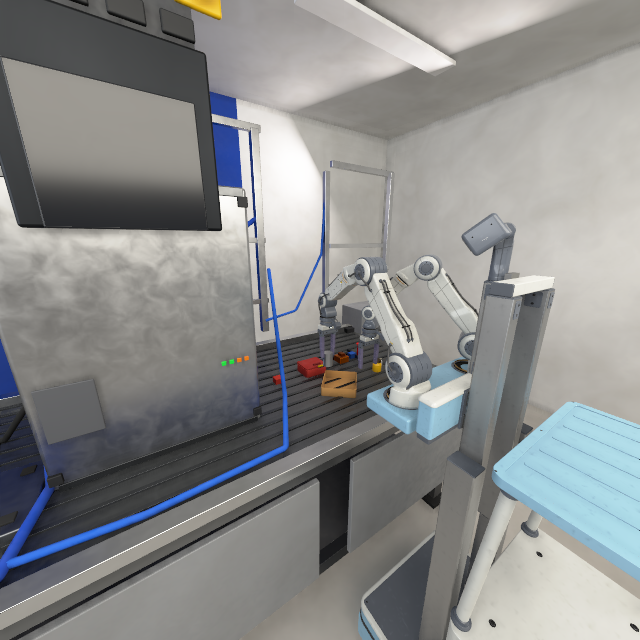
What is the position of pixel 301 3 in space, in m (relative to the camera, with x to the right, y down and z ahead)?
(-0.104, -1.780, 1.547)

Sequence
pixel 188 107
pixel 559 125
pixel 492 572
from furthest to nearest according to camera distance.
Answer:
1. pixel 559 125
2. pixel 492 572
3. pixel 188 107

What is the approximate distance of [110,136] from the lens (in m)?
0.728

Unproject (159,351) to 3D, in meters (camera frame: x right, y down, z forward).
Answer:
(-0.549, 0.108, 0.941)

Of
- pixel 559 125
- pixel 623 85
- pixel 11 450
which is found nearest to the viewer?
pixel 11 450

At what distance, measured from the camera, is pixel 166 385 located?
979 mm

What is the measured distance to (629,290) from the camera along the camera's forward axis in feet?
7.003

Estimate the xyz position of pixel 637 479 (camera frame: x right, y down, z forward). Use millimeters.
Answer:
(665, 334, 576)

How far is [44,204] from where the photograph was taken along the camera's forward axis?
0.690 meters

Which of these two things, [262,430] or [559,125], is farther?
[559,125]

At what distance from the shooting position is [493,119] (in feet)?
8.910

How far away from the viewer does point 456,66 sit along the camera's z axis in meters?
2.188

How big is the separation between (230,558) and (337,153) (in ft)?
12.621

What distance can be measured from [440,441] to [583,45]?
2.910 metres

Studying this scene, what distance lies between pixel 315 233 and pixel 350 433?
9.529ft

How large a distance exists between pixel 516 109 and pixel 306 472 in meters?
3.493

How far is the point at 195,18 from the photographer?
5.635ft

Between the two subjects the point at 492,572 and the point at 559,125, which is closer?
the point at 492,572

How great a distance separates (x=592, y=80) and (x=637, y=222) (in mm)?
1159

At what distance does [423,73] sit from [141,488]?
128.66 inches

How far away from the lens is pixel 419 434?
73.9cm

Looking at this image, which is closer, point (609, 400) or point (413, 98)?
point (609, 400)

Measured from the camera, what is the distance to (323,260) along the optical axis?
2608mm
